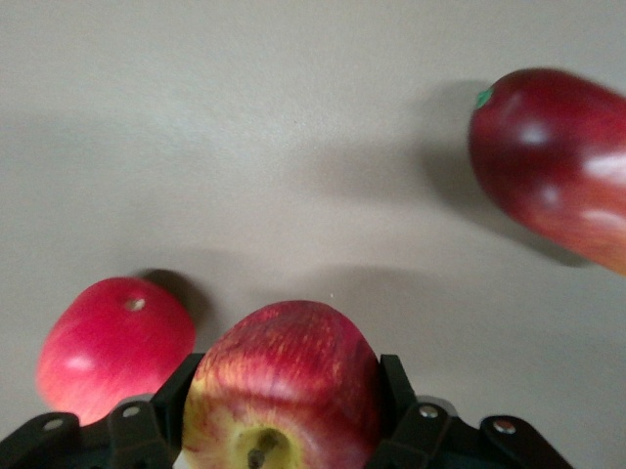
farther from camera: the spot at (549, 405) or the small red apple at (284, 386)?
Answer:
the spot at (549, 405)
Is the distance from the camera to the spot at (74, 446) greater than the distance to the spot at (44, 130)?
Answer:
no
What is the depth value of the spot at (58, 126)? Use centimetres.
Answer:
about 22.6 cm
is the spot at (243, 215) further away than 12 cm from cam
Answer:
yes
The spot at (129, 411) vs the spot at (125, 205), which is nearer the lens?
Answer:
the spot at (129, 411)
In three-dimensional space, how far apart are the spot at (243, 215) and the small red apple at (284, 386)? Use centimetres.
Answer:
about 12.9 cm
